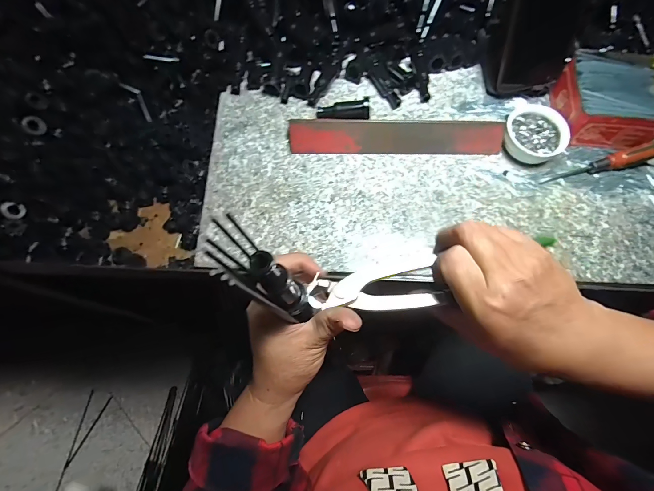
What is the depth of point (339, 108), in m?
0.374
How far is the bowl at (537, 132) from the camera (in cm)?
38.1
